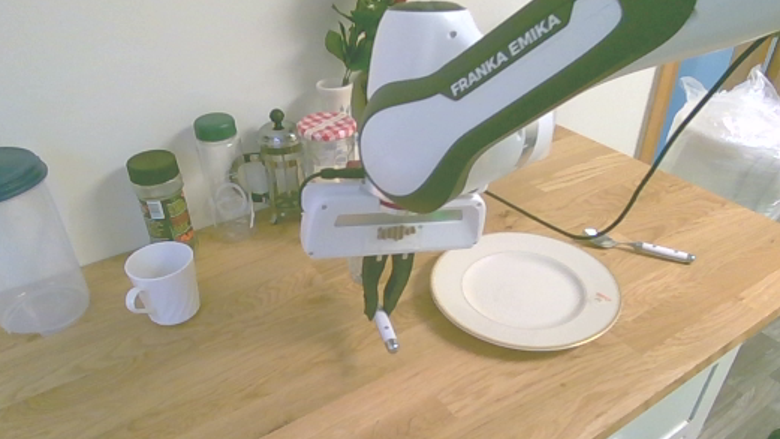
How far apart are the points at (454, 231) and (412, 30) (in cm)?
22.6
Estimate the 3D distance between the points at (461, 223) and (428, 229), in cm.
3.8
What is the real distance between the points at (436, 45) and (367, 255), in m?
0.235
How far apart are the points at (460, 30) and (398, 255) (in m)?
0.249
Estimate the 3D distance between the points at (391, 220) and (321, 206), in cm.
7.9
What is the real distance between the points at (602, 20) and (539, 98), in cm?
5.3
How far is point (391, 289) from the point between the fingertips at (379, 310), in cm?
4.2
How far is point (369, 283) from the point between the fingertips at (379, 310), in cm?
5.6
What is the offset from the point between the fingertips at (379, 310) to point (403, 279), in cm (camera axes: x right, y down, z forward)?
2.8, -3.8, -3.4
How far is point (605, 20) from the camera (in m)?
0.321
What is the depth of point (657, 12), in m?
0.307
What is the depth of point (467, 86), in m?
0.376
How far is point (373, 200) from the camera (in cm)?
59.0
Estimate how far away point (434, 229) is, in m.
0.634
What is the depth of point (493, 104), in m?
0.371
